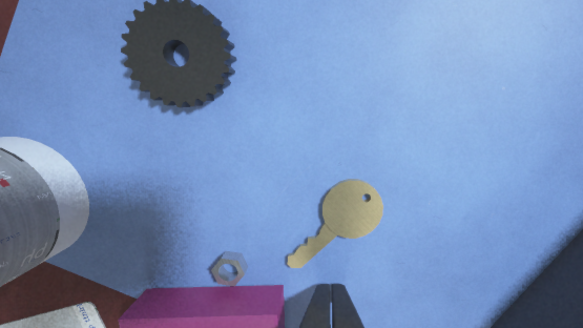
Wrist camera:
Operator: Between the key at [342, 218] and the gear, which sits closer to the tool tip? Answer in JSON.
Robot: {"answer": "key"}
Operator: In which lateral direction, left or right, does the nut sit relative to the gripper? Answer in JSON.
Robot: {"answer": "left"}
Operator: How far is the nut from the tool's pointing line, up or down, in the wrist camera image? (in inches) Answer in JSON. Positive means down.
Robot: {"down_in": -0.4}
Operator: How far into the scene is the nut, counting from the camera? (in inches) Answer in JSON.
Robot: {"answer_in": 5.3}
